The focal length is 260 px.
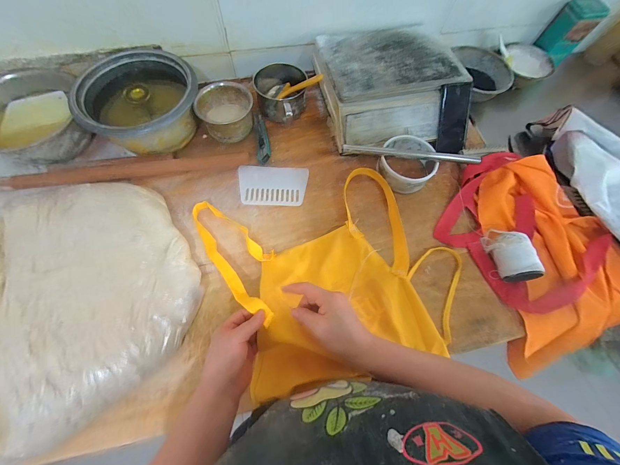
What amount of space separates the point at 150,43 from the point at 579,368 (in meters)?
1.918

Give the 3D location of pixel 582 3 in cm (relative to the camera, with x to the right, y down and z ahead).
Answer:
(68.3, -57.3, 66.0)

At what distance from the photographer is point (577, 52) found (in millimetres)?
858

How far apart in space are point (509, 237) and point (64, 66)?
3.538ft

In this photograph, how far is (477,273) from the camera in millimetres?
574

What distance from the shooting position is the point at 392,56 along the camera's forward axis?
0.645 meters

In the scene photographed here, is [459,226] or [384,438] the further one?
[459,226]

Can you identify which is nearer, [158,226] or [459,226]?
[158,226]

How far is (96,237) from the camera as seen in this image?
1.556 ft

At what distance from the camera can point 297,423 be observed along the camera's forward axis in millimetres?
265

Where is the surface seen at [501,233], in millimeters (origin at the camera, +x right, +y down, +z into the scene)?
(404, 3, 557)

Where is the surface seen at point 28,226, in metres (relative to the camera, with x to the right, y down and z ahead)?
(-0.492, -0.011, 0.461)

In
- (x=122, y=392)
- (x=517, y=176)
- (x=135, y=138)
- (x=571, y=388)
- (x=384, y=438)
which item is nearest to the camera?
(x=384, y=438)

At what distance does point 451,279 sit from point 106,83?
2.916ft

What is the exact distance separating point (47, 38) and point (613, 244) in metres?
1.333

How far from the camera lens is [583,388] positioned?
1.125 m

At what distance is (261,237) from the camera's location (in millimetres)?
572

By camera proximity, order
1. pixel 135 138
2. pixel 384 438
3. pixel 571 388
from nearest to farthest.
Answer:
1. pixel 384 438
2. pixel 135 138
3. pixel 571 388

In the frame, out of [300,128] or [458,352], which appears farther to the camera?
[300,128]

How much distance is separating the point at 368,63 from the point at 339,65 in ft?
0.227

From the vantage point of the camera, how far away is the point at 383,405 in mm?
269

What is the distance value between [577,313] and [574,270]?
0.087 metres

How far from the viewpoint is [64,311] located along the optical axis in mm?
413
